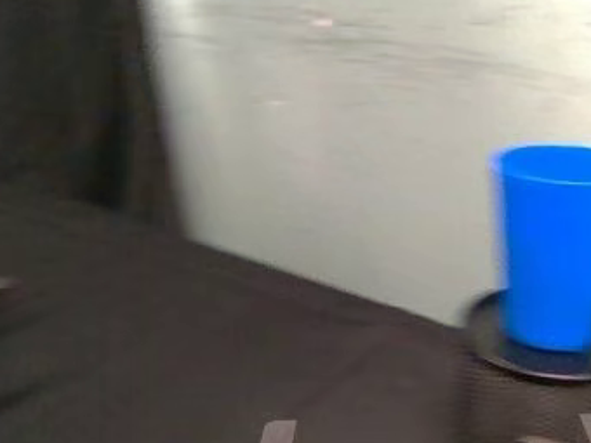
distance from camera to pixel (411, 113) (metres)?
0.824 m

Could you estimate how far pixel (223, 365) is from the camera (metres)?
0.475 m

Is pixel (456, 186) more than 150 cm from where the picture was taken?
no

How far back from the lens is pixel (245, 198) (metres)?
1.070 m

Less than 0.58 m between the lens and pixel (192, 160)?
no

